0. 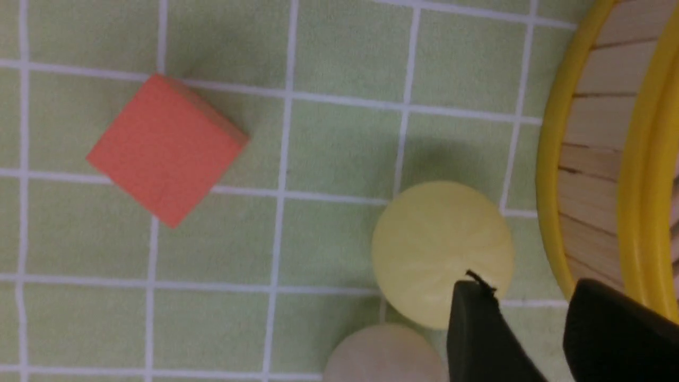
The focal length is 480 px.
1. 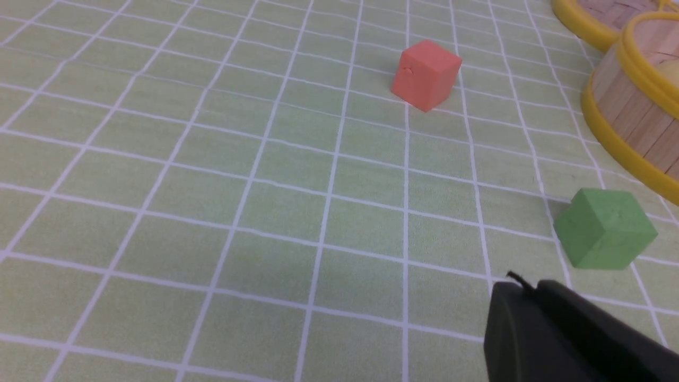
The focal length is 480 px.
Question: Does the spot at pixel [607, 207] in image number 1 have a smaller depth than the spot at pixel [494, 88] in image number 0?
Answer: no

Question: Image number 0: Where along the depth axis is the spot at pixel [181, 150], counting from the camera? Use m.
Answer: 0.154

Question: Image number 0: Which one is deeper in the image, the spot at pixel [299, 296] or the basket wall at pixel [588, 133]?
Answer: spot at pixel [299, 296]

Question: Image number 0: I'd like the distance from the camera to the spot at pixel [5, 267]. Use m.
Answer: 0.187

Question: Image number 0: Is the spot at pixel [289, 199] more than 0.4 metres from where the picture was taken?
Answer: no

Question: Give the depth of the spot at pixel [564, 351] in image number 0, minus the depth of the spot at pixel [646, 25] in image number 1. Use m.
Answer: -0.316

